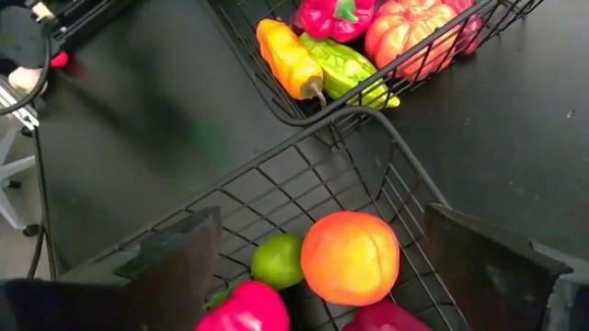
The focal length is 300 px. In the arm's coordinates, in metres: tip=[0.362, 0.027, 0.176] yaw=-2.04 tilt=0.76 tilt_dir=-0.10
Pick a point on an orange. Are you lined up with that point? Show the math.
Orange: pixel (351, 244)
Spot straight below the gripper: (367, 243)
Gap right in the picture ≈ -0.011 m
Gap up in the picture ≈ 0.000 m
Picture right, in the arm's axes = (cos(yaw), sin(yaw)) = (cos(-2.04), sin(-2.04)) = (-0.452, -0.892)
Picture up, in the arm's axes = (-sin(yaw), cos(yaw)) = (0.892, -0.452)
Move = gap right * picture right + gap up * picture up = -0.011 * (-0.452, -0.892) + 0.000 * (0.892, -0.452) = (0.005, 0.010) m
Goal = tip + move = (0.362, 0.027) + (0.005, 0.010) = (0.367, 0.037) m
Length of the move = sqrt(0.005^2 + 0.010^2) = 0.011 m
Lined up (within 0.02 m)? 0.011 < 0.02, so yes
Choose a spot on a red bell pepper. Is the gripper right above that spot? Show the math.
Red bell pepper: pixel (252, 312)
Spot straight below the gripper: (367, 243)
Gap right in the picture ≈ -0.083 m
Gap up in the picture ≈ -0.047 m
Picture right, in the arm's axes = (cos(yaw), sin(yaw)) = (cos(-2.04), sin(-2.04)) = (-0.452, -0.892)
Picture up, in the arm's axes = (-sin(yaw), cos(yaw)) = (0.892, -0.452)
Move = gap right * picture right + gap up * picture up = -0.083 * (-0.452, -0.892) + (-0.047) * (0.892, -0.452) = (-0.004, 0.095) m
Goal = tip + move = (0.362, 0.027) + (-0.004, 0.095) = (0.358, 0.122) m
Length of the move = sqrt((-0.004)^2 + 0.095^2) = 0.095 m
Lined up (within 0.02 m)? 0.095 >= 0.02, so no
